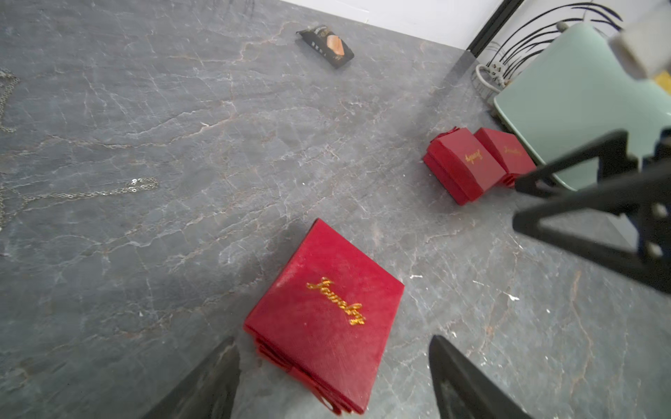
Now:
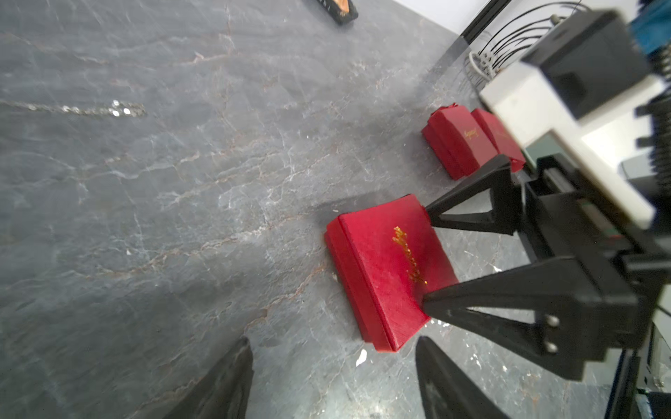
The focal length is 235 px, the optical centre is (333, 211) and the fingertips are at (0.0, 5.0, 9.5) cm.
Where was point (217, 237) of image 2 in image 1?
[217, 292]
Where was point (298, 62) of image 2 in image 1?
[295, 113]
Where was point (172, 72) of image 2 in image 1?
[181, 144]
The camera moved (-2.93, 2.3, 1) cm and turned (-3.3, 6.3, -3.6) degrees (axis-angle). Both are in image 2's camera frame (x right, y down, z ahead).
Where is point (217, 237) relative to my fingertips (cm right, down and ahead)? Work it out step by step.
Match in image 1: (217, 292)
Lens distortion: small
Without the rotation = (217, 292) rotated by (3.3, -6.3, 3.6) degrees = (181, 273)
Disparity in x = 181 - 217 = -36 px
Pixels from centre = 181 - 333 = -152 px
Depth = (focal length · move right - pixels from centre · move ahead) / disparity = (235 · (-2.93) - (-152) · 1) / (-36) = (-688.55 - (-152)) / (-36) = -536.55 / (-36) = 14.9 cm
Right of the camera = (x - centre x) · depth / focal length = (217 - 333) · 14.9 / 235 = -7.4 cm
Down from the camera = (y - centre y) · depth / focal length = (237 - 211) · 14.9 / 235 = 1.6 cm
From the fingertips = (right, down, depth) - fingertips = (-7.4, 1.6, 14.9) - (0.0, 5.0, 9.5) = (-7.4, -3.4, 5.4) cm
Is that point where the fingertips would close? no
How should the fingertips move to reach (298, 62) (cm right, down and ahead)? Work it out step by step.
Match in image 1: (295, 113)
Lens distortion: small, but non-square pixels can throw off triangulation
Depth by eye ≈ 25.5 cm
Right of the camera ≈ -3.8 cm
Down from the camera ≈ -15.1 cm
From the fingertips = (right, down, depth) - fingertips = (-3.8, -15.1, 25.5) - (0.0, 5.0, 9.5) = (-3.8, -20.1, 16.0) cm
Is that point where the fingertips would close? no
